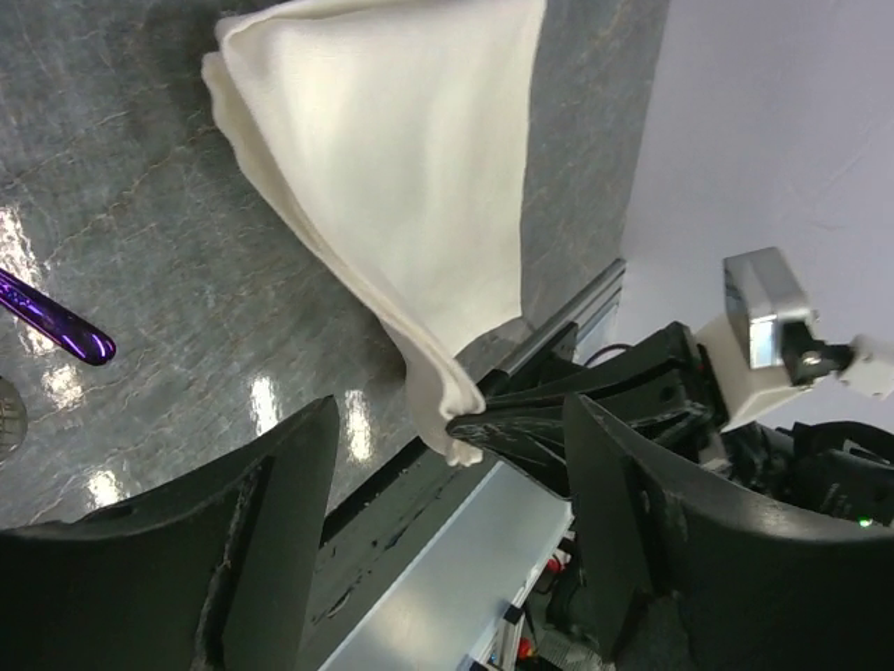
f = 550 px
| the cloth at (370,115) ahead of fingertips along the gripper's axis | 0.166 m |
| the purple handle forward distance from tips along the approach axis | 0.038 m |
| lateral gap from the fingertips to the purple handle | left: 0.130 m |
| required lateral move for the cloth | left |
